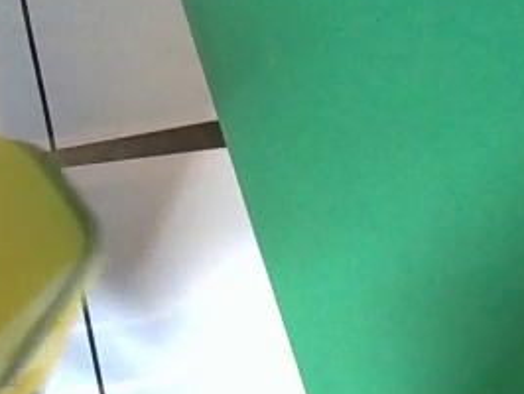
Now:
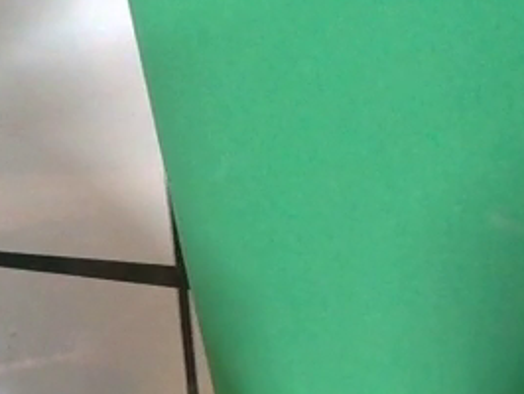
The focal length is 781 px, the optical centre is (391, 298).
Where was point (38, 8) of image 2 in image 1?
out of view
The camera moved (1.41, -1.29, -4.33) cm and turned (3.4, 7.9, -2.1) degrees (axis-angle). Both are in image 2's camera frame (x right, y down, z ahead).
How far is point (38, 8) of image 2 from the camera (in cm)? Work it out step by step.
Same point in image 1: out of view, so can't triangulate
Depth ≈ 15.8 cm
